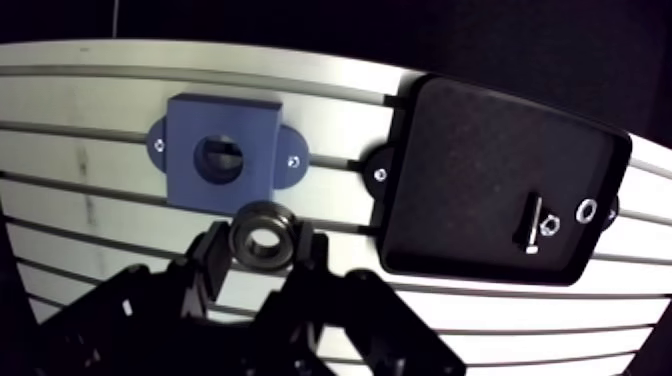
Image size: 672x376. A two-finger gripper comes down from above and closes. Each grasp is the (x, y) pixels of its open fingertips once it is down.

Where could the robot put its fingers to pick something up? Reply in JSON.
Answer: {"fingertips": [[515, 133], [541, 75]]}

